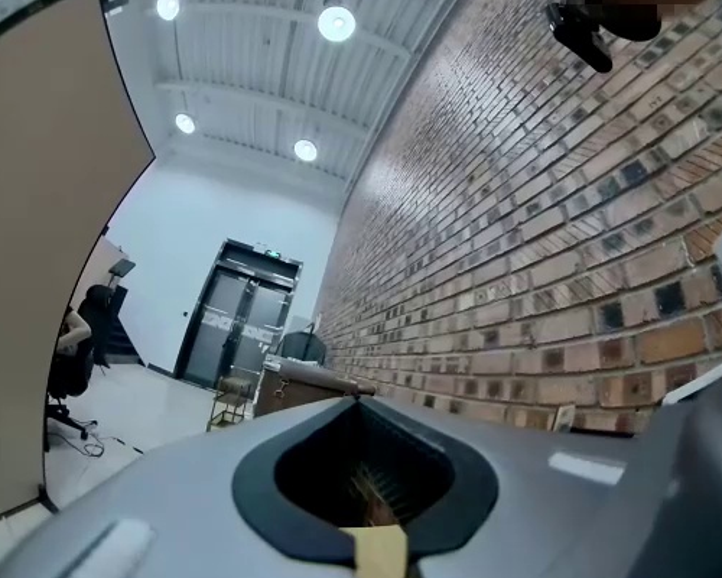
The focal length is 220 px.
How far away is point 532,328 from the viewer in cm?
39.3

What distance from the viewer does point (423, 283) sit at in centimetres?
87.0

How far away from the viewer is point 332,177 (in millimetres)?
5721

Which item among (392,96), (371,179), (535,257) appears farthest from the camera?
(392,96)

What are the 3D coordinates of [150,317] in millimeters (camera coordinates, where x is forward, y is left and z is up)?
(3280, 4194, -546)

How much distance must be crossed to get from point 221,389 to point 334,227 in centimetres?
432.2

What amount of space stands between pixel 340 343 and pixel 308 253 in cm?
351.6

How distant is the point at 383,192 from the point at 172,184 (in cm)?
550.5

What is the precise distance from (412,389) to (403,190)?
1.300 metres

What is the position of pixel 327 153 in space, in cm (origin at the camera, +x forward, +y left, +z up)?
(498.5, 83.1, 342.9)

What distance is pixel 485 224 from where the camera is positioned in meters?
0.616

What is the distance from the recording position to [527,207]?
18.74 inches

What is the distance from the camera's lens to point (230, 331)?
12.956ft

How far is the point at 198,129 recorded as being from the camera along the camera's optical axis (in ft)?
13.749

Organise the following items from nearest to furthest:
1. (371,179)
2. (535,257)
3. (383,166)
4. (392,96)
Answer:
(535,257) → (383,166) → (371,179) → (392,96)

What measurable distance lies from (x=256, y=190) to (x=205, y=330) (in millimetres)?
3514

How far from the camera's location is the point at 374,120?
3989 mm

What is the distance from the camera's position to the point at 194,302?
3.736 m

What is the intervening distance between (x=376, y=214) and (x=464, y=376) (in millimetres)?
1770

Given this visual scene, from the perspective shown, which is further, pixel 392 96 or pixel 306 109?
pixel 306 109

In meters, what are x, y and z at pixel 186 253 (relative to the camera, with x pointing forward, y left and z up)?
(3.892, 3.734, 0.787)

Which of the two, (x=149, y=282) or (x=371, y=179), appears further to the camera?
(x=149, y=282)
